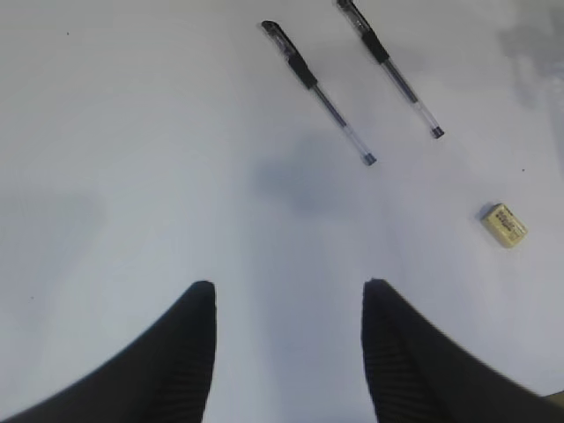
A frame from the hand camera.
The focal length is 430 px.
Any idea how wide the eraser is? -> about 2.3 centimetres
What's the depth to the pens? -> about 36.7 centimetres
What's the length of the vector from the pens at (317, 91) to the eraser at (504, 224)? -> about 19.2 centimetres
